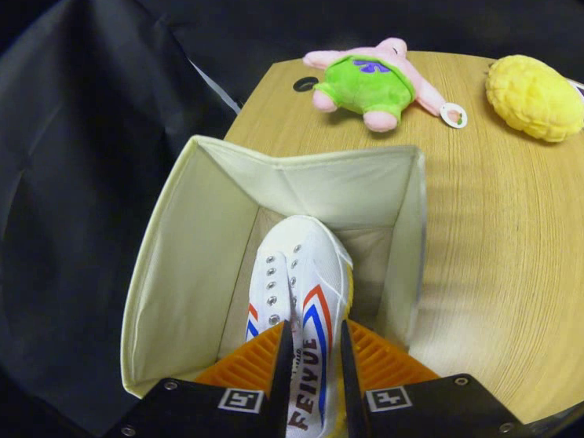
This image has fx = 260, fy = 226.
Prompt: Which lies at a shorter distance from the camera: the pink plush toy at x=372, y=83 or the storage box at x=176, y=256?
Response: The storage box.

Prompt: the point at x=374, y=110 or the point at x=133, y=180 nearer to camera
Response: The point at x=374, y=110.

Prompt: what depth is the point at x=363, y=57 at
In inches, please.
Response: 11 in.

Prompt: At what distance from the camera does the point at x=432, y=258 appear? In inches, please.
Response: 10 in.

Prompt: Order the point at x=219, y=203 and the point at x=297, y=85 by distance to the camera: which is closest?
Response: The point at x=219, y=203.

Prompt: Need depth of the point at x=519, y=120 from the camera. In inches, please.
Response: 8 in.

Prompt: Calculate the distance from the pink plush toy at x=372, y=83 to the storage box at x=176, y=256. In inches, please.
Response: 13 in.

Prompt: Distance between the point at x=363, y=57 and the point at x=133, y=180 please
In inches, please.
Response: 27 in.

